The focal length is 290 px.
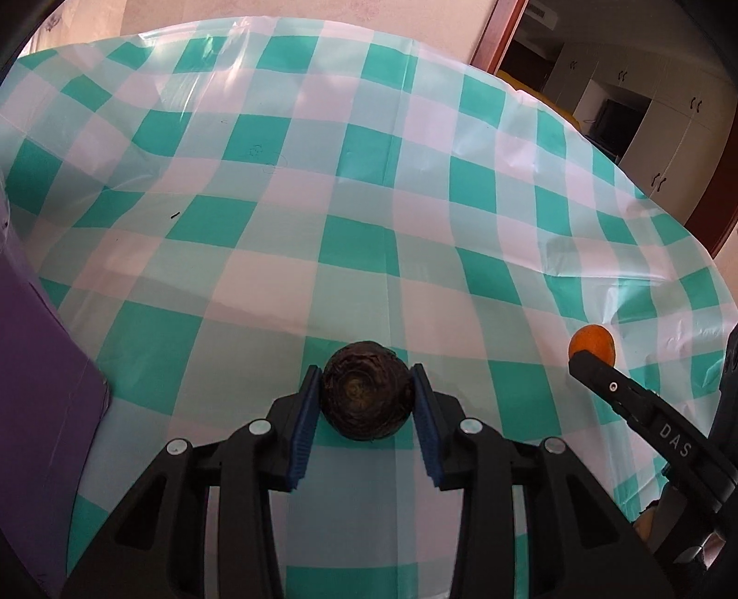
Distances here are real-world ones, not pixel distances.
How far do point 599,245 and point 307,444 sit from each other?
37.2 cm

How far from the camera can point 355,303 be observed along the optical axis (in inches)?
6.73

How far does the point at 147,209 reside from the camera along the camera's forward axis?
0.569 ft

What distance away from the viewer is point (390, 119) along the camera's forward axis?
9.72 inches

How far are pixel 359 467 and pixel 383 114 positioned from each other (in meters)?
0.29

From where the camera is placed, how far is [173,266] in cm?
14.9

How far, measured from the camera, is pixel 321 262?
0.19m

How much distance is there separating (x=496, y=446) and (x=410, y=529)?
7.1 centimetres

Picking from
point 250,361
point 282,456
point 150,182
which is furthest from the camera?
point 150,182

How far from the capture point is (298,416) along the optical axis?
8.1cm

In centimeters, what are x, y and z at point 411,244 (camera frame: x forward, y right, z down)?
(22.6, 3.4, -4.5)

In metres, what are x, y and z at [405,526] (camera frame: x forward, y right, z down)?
(0.096, 0.016, 0.100)

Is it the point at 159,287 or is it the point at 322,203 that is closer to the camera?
the point at 159,287

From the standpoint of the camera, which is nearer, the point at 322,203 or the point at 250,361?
the point at 250,361

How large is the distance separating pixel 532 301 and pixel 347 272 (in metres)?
0.17

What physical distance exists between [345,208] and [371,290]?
91 millimetres

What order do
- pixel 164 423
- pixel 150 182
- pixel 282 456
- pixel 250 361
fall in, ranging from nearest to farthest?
pixel 282 456 < pixel 164 423 < pixel 250 361 < pixel 150 182

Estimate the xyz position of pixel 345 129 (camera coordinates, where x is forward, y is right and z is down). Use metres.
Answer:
(0.242, -0.023, -0.165)

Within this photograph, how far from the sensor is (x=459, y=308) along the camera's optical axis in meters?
0.19

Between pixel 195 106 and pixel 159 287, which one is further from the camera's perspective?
pixel 195 106

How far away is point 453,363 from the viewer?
162 millimetres

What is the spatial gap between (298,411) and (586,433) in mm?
208

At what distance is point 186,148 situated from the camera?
0.22 m
